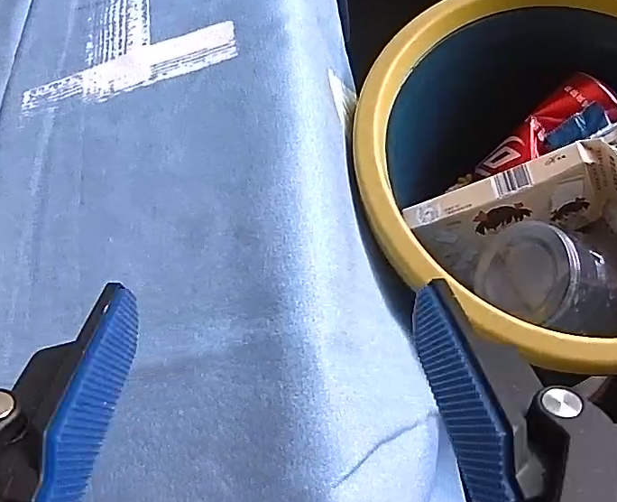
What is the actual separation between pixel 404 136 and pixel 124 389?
201mm

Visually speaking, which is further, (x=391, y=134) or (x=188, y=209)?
(x=391, y=134)

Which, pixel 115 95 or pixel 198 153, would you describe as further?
pixel 115 95

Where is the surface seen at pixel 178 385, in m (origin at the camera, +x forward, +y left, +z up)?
(0.176, 0.042, -0.045)

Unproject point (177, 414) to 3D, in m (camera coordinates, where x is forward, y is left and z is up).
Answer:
(0.172, 0.041, -0.054)

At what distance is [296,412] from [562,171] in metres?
0.171

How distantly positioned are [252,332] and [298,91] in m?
0.105

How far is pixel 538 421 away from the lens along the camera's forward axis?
3.09 inches

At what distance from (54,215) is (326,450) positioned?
14.7 cm

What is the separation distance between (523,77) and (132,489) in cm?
31.8

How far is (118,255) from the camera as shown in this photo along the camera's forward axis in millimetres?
203

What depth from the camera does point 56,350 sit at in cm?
9.3

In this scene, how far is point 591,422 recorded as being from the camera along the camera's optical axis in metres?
0.075

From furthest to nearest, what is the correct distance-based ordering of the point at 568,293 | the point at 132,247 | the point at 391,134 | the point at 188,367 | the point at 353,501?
the point at 391,134 > the point at 568,293 > the point at 132,247 > the point at 188,367 > the point at 353,501

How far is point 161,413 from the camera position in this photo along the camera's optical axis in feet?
0.567

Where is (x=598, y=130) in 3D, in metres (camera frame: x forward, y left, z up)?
(0.284, -0.168, 0.063)

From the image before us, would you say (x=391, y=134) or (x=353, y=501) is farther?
(x=391, y=134)

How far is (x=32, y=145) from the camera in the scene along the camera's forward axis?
0.789ft

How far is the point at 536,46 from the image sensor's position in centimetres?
31.2

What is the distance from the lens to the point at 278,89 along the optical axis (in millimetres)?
224

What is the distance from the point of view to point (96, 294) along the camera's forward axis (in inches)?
7.77

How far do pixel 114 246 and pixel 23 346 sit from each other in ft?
0.177

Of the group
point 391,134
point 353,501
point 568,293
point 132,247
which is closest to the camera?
point 353,501
